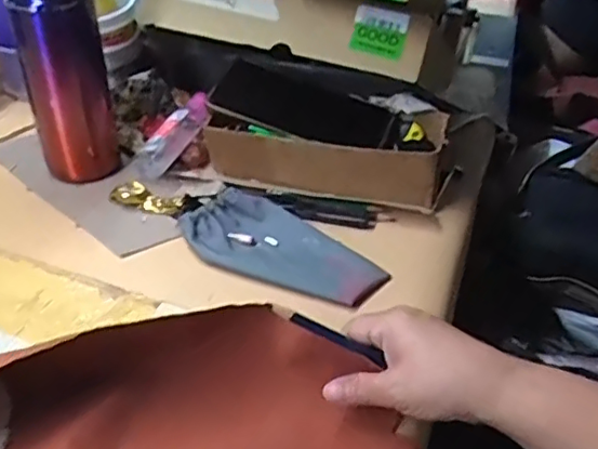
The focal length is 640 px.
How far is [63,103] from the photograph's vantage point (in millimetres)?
579

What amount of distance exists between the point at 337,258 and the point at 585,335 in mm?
366

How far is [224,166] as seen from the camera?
620mm

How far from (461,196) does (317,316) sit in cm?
20.6

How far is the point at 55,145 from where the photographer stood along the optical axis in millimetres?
603

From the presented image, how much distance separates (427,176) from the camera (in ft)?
1.846

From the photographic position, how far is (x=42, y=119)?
588 millimetres

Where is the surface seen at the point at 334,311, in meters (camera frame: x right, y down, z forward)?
(0.027, 0.066, 0.491)

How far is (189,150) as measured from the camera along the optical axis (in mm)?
625

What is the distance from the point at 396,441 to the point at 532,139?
2.715 feet

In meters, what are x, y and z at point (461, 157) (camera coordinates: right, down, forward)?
(0.188, -0.078, 0.742)

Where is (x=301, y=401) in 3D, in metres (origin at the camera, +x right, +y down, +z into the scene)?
(0.001, 0.109, 0.395)

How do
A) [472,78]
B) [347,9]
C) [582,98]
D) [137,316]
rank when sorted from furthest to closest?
[582,98], [472,78], [347,9], [137,316]

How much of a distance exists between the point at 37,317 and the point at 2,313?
0.086 ft

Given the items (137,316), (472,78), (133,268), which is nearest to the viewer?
(137,316)

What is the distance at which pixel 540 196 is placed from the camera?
27.79 inches

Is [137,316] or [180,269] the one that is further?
[180,269]

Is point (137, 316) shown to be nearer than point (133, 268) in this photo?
Yes

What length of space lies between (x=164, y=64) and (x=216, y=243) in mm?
270

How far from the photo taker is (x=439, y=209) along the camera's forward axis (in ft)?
1.939

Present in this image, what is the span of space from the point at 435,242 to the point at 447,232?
0.017m

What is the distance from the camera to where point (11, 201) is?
1.972 feet

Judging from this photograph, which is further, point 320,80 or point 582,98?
point 582,98
